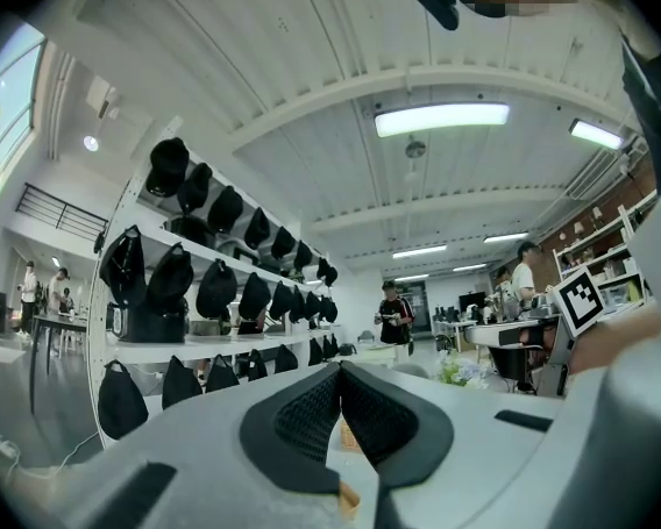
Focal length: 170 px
please estimate depth for point x=396, y=124
(Unit: inches) Tell me briefly.

Maybe 45.0in.

please estimate depth for point x=474, y=378
(Unit: inches) Tell me briefly.

Maybe 14.0in.

please estimate depth for point x=286, y=351
(Unit: inches) Tell me briefly.

Maybe 39.5in.

please estimate depth for point x=256, y=121
(Unit: inches) Tell me briefly.

Maybe 51.0in.

please estimate depth for point x=475, y=234
(Unit: inches) Tell me briefly.

Maybe 141.2in.

please estimate depth for point x=278, y=343
(Unit: inches) Tell me briefly.

Maybe 39.5in.

